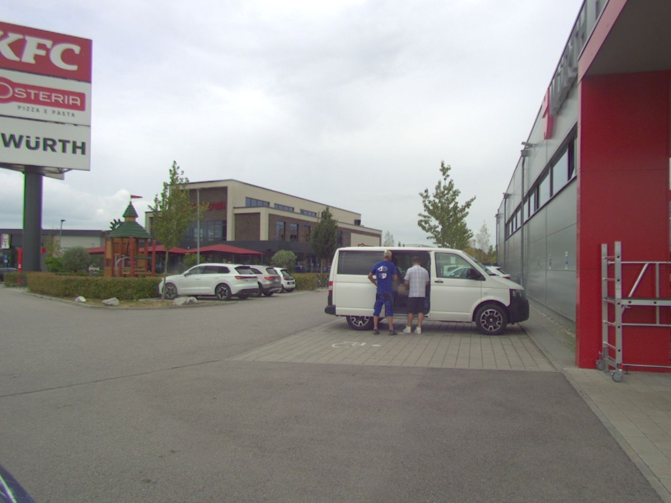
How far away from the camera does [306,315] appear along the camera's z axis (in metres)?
14.6

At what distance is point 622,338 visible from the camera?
5.94 m

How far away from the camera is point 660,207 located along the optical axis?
586 centimetres

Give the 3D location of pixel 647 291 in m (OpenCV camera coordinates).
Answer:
(4.19, 0.53, 5.88)

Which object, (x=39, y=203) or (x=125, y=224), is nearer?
(x=125, y=224)

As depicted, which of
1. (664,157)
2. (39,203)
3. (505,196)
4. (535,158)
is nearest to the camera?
(664,157)

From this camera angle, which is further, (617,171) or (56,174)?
(56,174)

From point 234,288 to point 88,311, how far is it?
584 cm

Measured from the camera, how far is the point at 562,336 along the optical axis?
30.9 feet

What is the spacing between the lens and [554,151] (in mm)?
11988

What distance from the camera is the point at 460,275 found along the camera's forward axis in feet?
33.2

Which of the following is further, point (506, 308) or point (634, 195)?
point (506, 308)

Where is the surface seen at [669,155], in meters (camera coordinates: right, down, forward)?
(4.48, -1.26, 5.86)

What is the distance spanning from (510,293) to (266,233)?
33.5 meters

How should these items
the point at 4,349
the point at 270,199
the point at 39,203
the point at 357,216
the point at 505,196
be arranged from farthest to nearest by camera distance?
1. the point at 357,216
2. the point at 270,199
3. the point at 39,203
4. the point at 505,196
5. the point at 4,349

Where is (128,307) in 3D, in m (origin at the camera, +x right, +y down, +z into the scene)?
(-7.86, 2.08, 17.84)

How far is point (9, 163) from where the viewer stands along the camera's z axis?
3587 cm

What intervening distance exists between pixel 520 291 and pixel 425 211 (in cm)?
957

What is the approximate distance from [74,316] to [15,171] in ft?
99.8

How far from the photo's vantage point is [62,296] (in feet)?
76.5

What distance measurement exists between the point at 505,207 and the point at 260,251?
18805mm

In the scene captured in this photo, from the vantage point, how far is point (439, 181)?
19.0 metres

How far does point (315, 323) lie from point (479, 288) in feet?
14.8
